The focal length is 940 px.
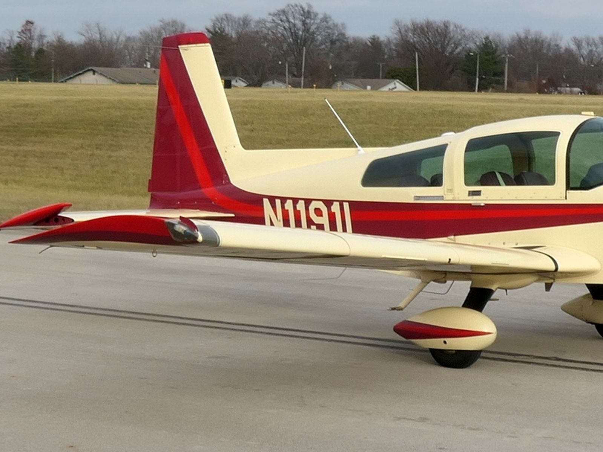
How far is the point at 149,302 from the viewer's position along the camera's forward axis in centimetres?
934

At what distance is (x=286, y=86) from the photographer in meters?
79.2

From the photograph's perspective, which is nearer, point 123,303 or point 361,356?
point 361,356

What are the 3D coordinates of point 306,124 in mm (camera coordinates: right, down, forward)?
(184, -3804, 35062)

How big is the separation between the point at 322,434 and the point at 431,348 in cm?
176

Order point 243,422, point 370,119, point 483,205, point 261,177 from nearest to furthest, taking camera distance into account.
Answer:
point 243,422 → point 483,205 → point 261,177 → point 370,119

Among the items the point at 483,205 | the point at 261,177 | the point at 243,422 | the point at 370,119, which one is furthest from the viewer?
the point at 370,119

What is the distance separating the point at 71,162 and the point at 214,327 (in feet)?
74.5

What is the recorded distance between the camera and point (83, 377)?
632 cm

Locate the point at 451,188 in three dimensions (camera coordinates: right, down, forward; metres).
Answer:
(1.11, -0.28, 6.95)

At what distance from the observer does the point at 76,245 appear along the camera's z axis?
5379 millimetres

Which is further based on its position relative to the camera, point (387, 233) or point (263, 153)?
point (263, 153)

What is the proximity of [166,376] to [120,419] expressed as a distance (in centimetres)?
110

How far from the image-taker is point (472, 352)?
6539 mm

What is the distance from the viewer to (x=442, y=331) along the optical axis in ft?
21.4

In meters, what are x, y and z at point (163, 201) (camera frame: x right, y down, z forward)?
(-1.29, -0.23, 8.78)

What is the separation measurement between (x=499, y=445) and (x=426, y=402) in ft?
2.94

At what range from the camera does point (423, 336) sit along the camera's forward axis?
21.7ft

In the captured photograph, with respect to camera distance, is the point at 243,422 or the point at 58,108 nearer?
the point at 243,422

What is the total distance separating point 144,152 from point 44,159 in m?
3.22

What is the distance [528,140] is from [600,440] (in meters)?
2.59

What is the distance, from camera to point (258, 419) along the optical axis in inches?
211

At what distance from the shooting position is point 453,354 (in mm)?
6570
